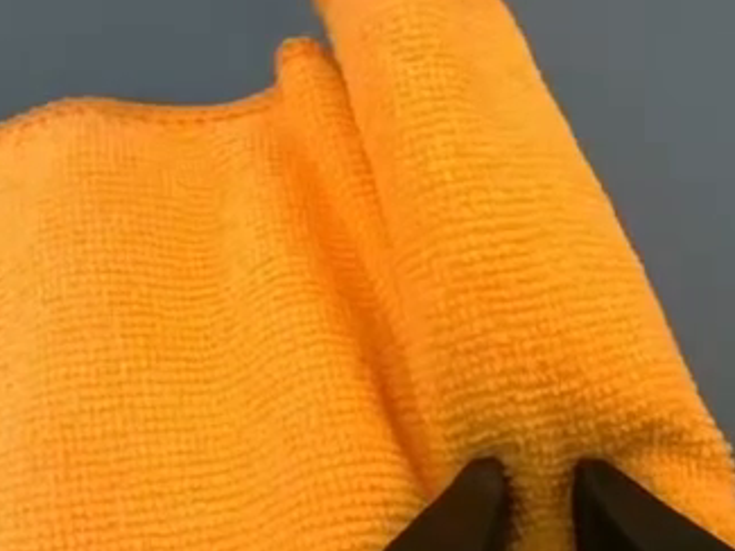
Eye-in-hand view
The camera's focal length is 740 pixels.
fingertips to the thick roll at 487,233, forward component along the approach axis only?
2.5 cm.
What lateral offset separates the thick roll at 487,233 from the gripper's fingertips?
Left by 0.7 cm.
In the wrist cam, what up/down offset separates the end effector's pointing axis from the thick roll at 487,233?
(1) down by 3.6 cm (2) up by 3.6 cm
(2)
